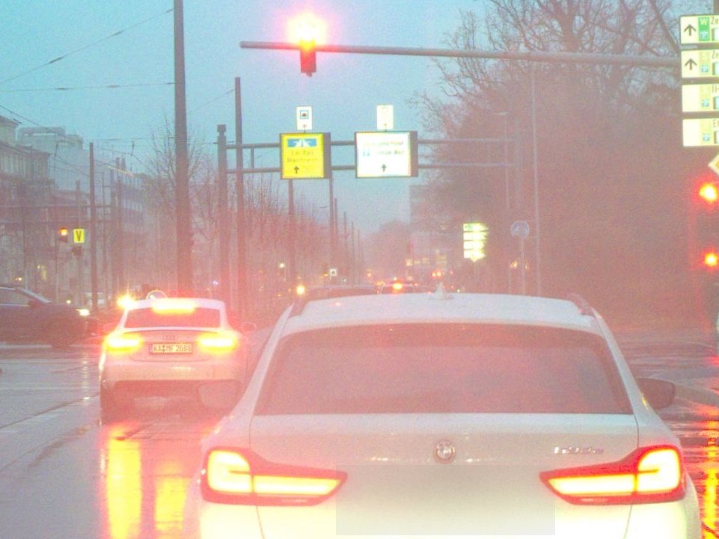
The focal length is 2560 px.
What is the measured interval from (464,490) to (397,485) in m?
0.21

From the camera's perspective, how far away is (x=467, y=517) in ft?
26.1

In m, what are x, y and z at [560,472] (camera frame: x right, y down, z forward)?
(0.63, 0.63, 7.98)

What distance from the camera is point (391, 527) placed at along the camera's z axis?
7979 mm

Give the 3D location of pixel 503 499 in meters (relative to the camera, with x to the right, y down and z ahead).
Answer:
(0.45, 0.72, 7.99)

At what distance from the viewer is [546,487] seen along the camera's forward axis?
7982 mm

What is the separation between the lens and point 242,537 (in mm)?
8043

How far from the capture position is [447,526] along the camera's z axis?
7982 mm

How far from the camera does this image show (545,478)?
7.98 m

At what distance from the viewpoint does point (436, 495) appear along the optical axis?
26.3 feet

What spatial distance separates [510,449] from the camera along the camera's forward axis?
26.3 ft

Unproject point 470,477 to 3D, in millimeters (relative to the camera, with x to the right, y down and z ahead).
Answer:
(348, 646, 7992)

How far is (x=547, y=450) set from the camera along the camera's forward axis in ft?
26.2
